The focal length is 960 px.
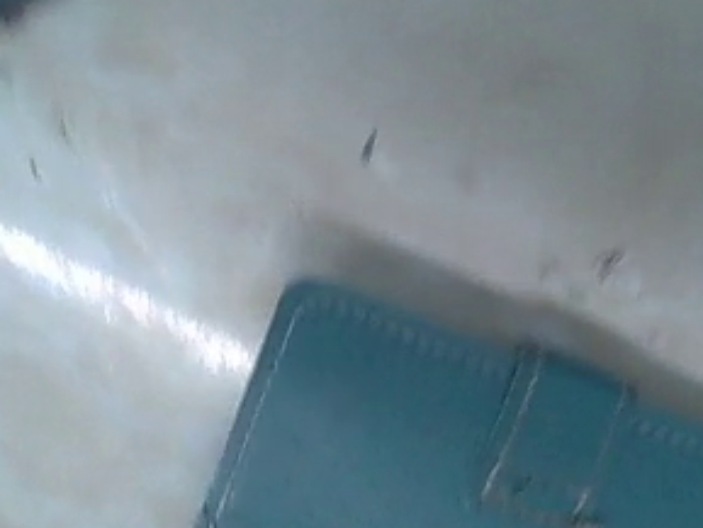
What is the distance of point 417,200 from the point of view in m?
0.168

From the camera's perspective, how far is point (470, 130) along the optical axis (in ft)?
0.540

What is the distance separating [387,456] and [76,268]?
6.7cm

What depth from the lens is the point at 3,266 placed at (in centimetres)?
18.1

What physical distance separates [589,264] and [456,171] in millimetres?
29

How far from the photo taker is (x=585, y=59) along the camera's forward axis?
160 millimetres

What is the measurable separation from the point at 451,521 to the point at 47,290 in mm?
85

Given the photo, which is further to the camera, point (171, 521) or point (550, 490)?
point (171, 521)

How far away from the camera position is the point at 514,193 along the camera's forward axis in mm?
166

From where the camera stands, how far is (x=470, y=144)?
165mm

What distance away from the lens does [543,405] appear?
0.520 feet

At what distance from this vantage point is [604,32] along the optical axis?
0.520 ft

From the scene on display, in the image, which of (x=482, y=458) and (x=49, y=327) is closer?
(x=482, y=458)

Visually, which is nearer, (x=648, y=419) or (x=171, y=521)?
(x=648, y=419)

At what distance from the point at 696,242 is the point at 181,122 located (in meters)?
0.092

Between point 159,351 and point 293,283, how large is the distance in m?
0.036

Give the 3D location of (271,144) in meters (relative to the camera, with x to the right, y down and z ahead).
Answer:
(-0.014, -0.021, 0.169)

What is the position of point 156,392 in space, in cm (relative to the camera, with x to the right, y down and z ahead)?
(-3.7, 2.5, 18.3)

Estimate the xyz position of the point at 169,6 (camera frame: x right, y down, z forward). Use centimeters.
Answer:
(-3.1, -4.3, 16.6)

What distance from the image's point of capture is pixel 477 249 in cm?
16.9

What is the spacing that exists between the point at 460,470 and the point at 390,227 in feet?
0.145
